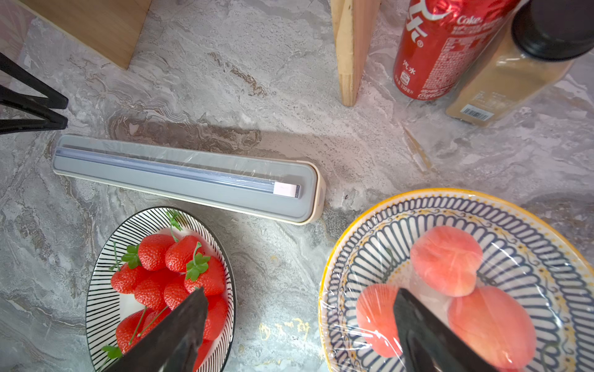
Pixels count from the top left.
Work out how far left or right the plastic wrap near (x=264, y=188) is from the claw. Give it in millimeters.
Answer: For the plastic wrap near (x=264, y=188): 31 mm to the left.
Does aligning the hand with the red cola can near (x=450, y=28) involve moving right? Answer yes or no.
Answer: yes
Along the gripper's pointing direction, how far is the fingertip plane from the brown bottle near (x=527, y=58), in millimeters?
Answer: Looks like 88 mm.
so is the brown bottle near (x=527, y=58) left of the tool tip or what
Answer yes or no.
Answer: no
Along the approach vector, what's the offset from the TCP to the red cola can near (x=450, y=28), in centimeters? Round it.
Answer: I'd say 11 cm.
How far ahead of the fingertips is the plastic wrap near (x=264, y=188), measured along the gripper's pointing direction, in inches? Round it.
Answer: Something like 4 in.
